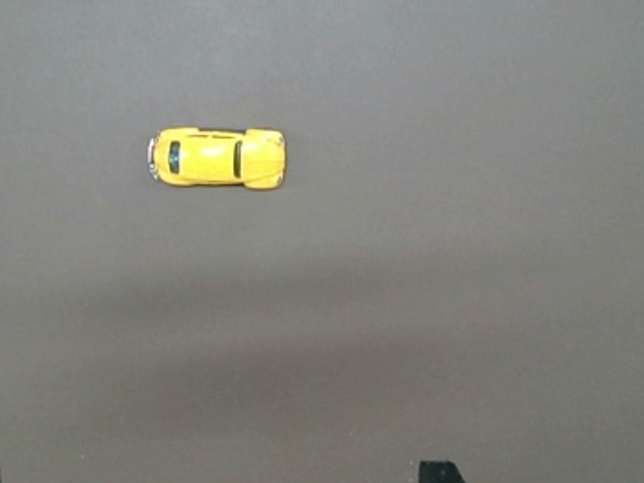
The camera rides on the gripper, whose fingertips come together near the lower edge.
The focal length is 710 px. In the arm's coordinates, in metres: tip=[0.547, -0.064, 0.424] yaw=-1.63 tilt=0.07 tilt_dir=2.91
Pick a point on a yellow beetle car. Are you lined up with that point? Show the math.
Yellow beetle car: pixel (185, 155)
Where the gripper would land: (251, 204)
Offset right in the image ≈ -0.051 m
Offset up in the image ≈ 0.044 m
Image right, in the arm's axes = (cos(yaw), sin(yaw)) = (cos(-1.63), sin(-1.63)) = (-0.059, -0.998)
Image up, in the arm's axes = (-sin(yaw), cos(yaw)) = (0.998, -0.059)
Move = offset right × image right + offset up × image up = -0.051 × (-0.059, -0.998) + 0.044 × (0.998, -0.059) = (0.047, 0.048) m
Target = tip + move = (0.547, -0.064) + (0.047, 0.048) = (0.594, -0.016) m
Length of the move = √(0.047² + 0.048²) = 0.067 m
Lined up (within 0.02 m)? 0.067 ≥ 0.02, so no
